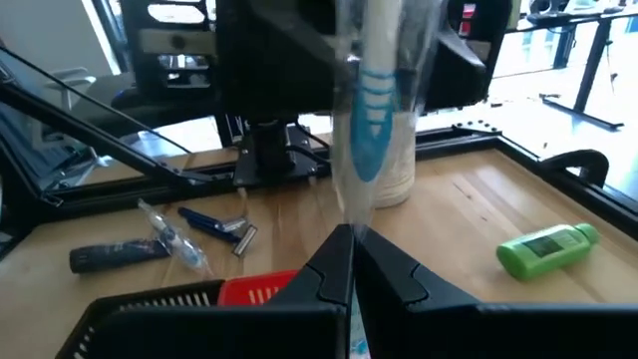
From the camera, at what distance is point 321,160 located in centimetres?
50.3

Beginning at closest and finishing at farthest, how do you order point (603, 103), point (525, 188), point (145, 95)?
point (145, 95), point (525, 188), point (603, 103)

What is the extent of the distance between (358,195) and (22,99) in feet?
1.643

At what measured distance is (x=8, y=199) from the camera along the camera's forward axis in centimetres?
44.3

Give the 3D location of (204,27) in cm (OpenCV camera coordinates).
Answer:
(-5.3, -6.7, 14.2)

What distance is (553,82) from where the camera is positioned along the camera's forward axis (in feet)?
10.754

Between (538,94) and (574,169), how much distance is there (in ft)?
10.950

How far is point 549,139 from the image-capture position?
2.352 m

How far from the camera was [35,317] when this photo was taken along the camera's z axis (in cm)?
32.3

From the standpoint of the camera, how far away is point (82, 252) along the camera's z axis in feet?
1.191

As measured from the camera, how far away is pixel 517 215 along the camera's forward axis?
1.257ft

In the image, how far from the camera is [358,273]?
8.8 cm

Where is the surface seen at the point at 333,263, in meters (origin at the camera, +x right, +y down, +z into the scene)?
(0.002, 0.019, 0.074)

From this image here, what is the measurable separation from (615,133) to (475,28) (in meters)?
2.957

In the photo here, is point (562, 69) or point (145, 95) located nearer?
point (145, 95)

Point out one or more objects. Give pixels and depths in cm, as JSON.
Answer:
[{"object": "toothbrush wrapper", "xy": [351, 213], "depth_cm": 9.8}]

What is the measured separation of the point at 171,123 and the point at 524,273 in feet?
2.459

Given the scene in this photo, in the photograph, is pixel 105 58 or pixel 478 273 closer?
pixel 478 273
